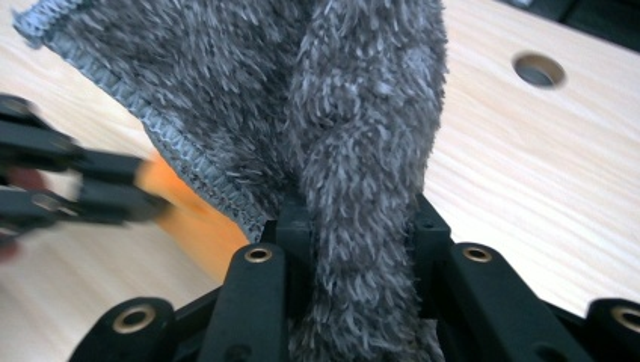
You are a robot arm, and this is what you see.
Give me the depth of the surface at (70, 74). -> 30.0 cm or so.
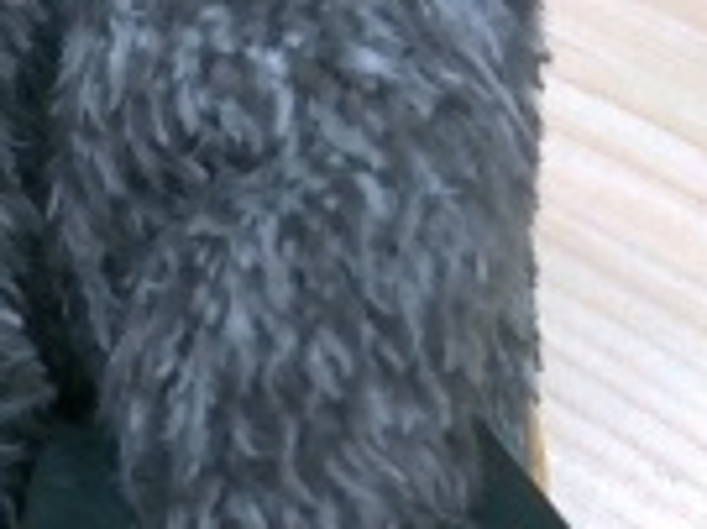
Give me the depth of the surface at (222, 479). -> 7.6 cm or so.
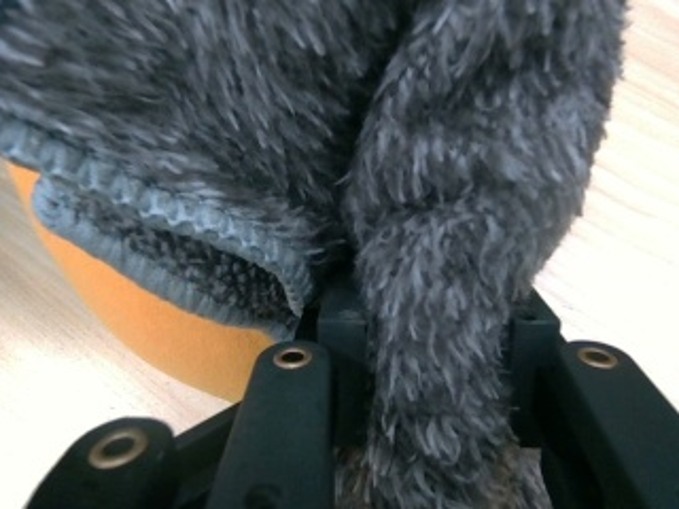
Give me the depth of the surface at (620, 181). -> 19.5 cm or so.
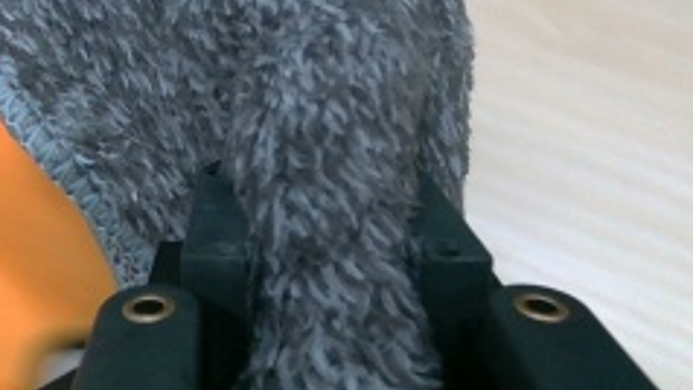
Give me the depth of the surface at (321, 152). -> 8.2 cm or so.
